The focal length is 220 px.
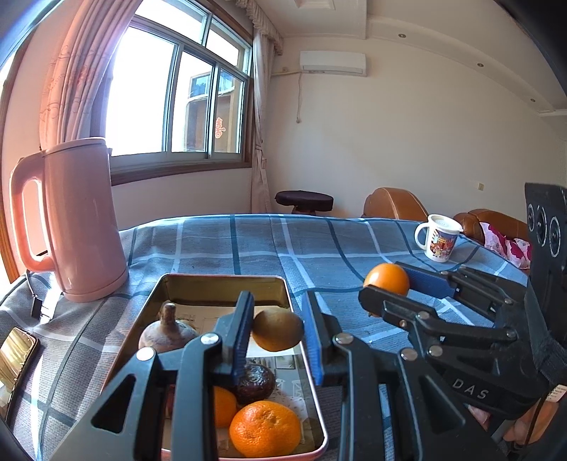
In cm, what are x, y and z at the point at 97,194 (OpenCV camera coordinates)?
(-25.6, -6.9, 22.3)

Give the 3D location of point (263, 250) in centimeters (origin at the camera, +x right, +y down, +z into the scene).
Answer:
(-2.4, 1.4, 38.5)

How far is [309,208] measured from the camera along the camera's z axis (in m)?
2.097

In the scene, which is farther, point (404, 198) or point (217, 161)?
point (217, 161)

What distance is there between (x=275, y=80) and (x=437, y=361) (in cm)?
294.0

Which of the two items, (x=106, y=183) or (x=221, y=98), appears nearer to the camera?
(x=106, y=183)

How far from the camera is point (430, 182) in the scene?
2.025 metres

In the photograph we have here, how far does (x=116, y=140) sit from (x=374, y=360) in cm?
134.0

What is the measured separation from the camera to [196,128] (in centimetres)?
151.0

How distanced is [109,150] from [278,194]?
1.953 m

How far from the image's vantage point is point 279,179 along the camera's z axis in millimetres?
2581

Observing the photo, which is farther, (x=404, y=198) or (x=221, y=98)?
(x=221, y=98)

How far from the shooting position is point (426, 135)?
6.081 feet

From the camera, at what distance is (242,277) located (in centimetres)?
24.5

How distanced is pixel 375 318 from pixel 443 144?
2.718m

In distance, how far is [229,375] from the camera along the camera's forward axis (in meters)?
0.065

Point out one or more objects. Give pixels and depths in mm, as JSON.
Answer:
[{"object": "brown pear-shaped fruit", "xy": [167, 332], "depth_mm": 116}, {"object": "kiwi", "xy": [278, 330], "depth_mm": 105}, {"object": "printed mug", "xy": [439, 239], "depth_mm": 407}, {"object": "dark brown fruit", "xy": [257, 381], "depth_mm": 140}, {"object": "tangerine", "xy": [264, 429], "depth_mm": 94}, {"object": "metal tray", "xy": [177, 284], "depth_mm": 242}]

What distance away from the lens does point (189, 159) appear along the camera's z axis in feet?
4.791
